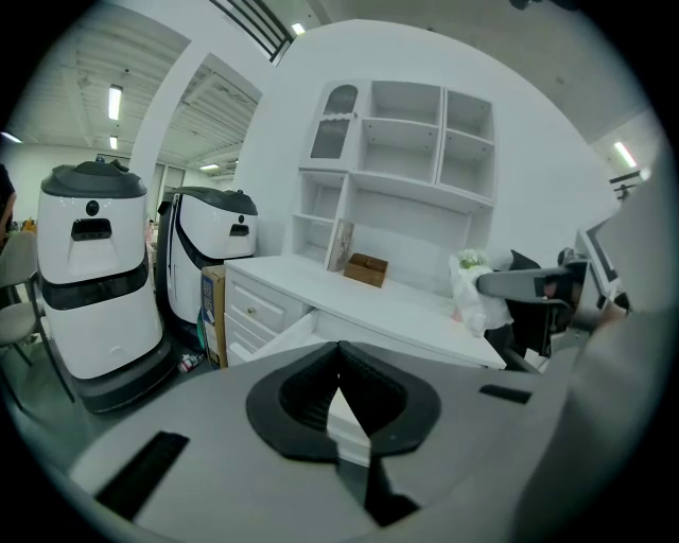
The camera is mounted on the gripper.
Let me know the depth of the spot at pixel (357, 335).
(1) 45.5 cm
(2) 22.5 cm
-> 1
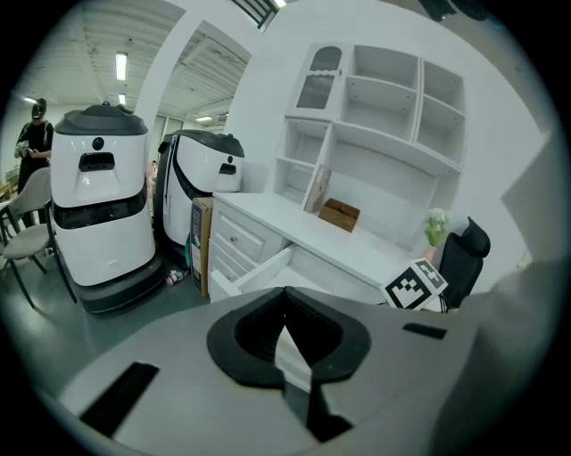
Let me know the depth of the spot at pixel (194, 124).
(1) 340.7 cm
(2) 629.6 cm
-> 1
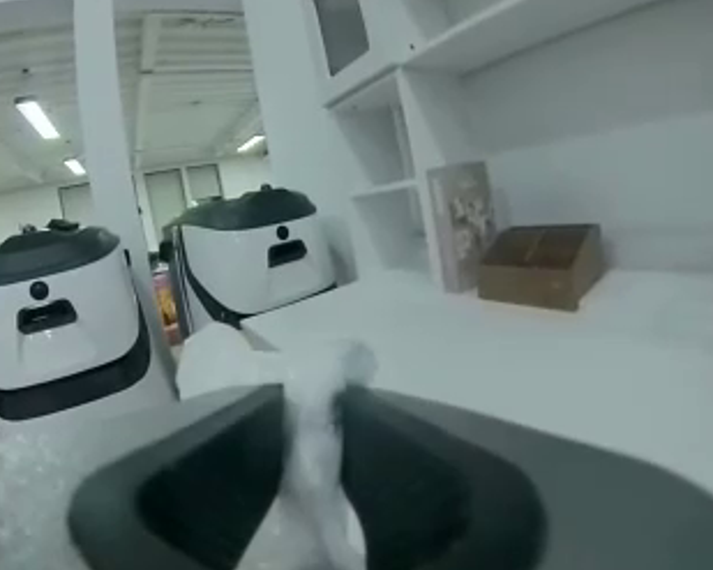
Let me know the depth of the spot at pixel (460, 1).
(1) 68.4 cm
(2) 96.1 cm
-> 1
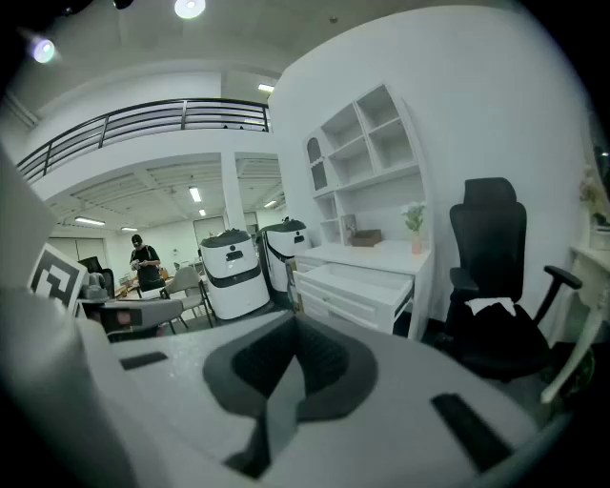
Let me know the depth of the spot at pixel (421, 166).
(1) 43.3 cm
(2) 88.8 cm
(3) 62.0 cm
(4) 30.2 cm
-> 3
